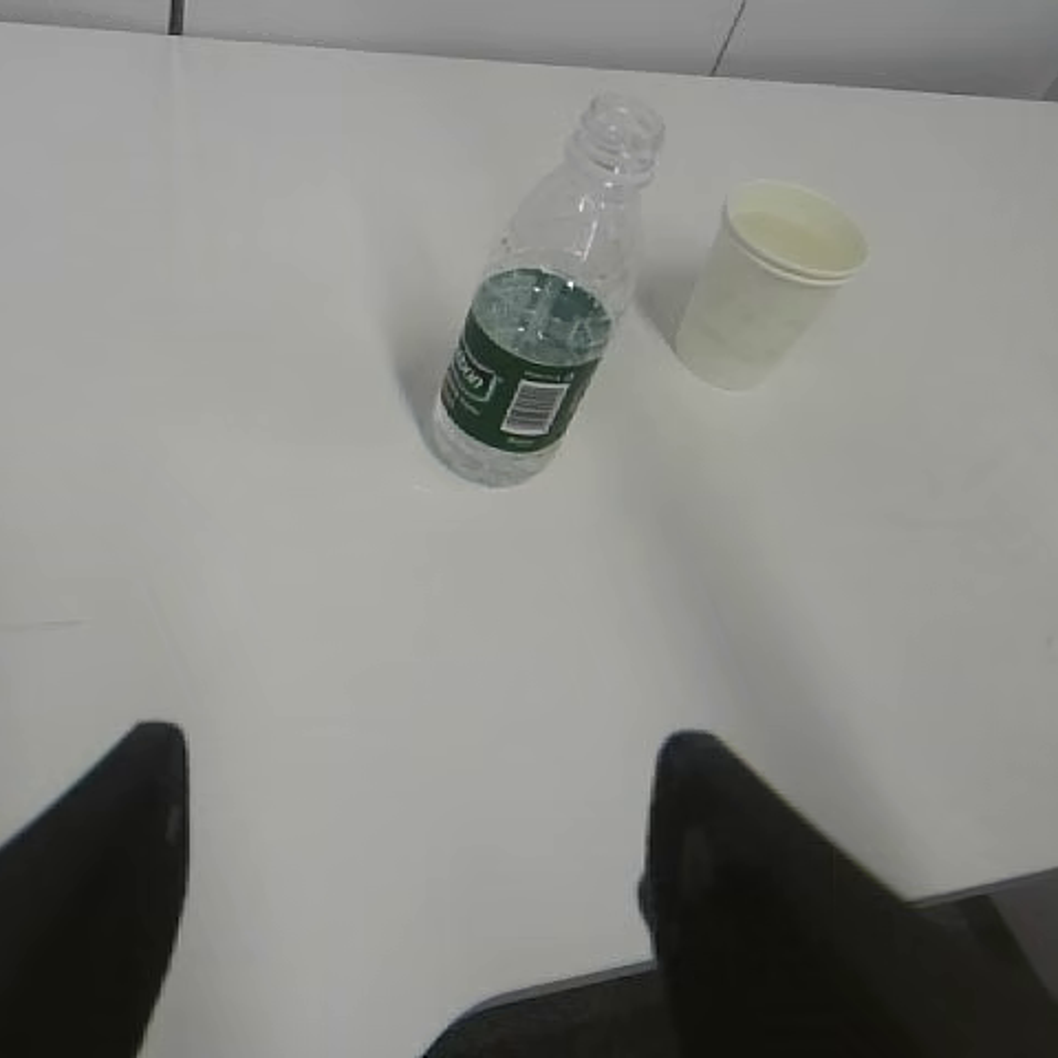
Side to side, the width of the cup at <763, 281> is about 6.2 centimetres.
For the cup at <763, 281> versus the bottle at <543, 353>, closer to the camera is the bottle.
